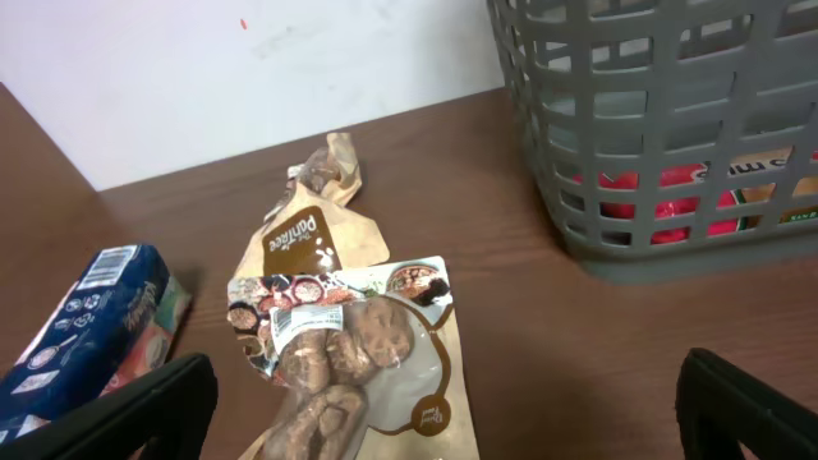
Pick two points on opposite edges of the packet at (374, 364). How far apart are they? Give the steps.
Physical span ≈ 12.8 cm
Opposite edges: (261, 375), (461, 357)
Span in pixels = √((461 − 261)² + (375 − 357)²) = 201 px
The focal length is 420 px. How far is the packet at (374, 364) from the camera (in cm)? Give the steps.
Depth = focal length × physical span / span in pixels = 420 × 12.8 / 201 = 26.7 cm
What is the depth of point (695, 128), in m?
0.196
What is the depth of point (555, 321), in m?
0.281
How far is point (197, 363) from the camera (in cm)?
8.8
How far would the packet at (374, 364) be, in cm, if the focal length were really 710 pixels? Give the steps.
Depth = focal length × physical span / span in pixels = 710 × 12.8 / 201 = 45.2 cm
